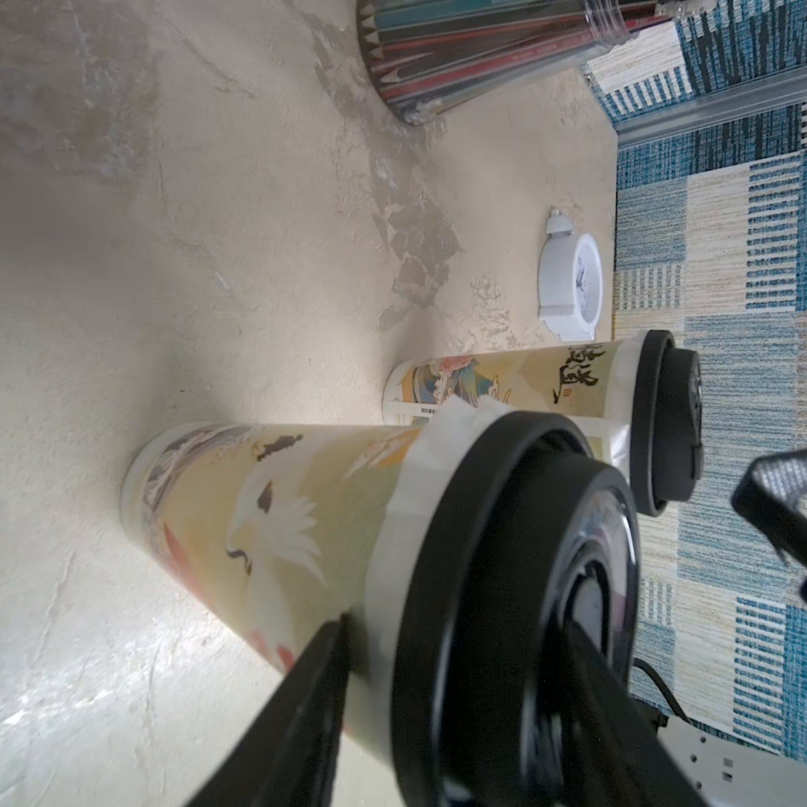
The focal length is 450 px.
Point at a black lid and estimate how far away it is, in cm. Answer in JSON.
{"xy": [664, 401], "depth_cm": 21.9}
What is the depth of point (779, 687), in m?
0.665
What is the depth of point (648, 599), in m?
0.766
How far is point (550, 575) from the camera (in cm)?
7.8
